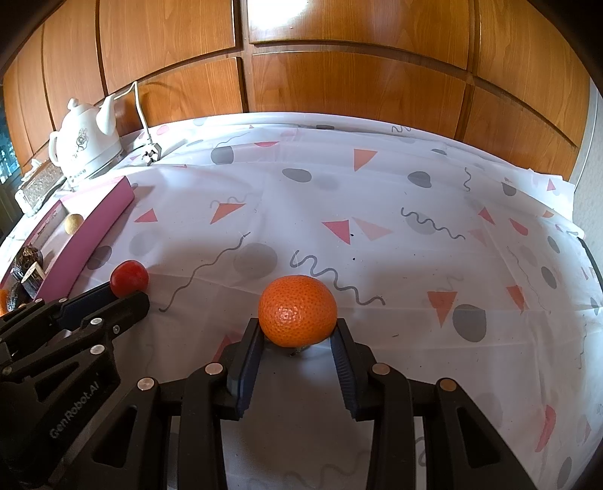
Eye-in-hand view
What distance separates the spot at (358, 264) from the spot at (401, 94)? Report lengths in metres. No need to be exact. 0.33 metres
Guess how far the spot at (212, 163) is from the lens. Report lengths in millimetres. 255 millimetres
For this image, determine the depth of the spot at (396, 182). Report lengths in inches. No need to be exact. 9 inches
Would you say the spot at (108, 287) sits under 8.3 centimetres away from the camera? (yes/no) no
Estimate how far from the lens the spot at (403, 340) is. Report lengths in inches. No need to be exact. 5 inches
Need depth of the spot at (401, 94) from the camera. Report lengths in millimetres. 278 millimetres
